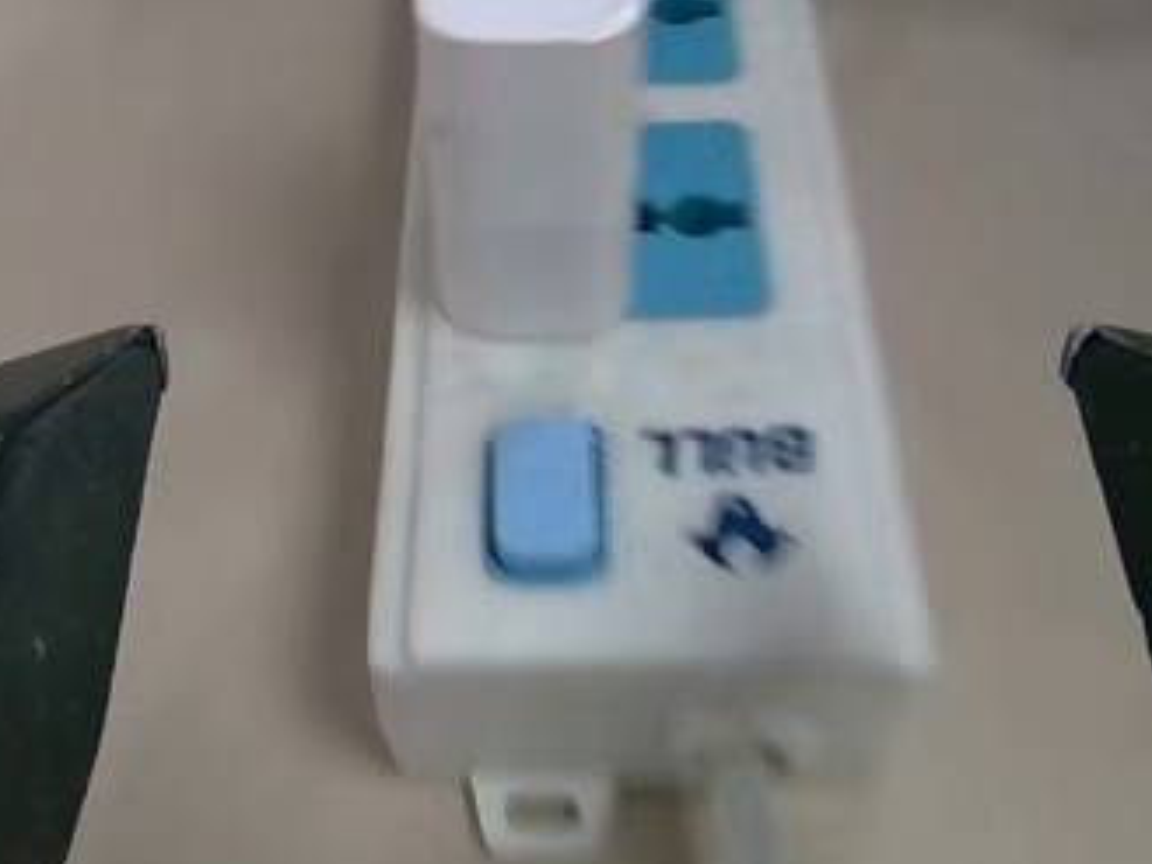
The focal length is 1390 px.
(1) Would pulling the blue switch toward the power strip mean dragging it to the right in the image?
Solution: yes
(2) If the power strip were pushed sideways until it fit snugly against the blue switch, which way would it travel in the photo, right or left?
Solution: left
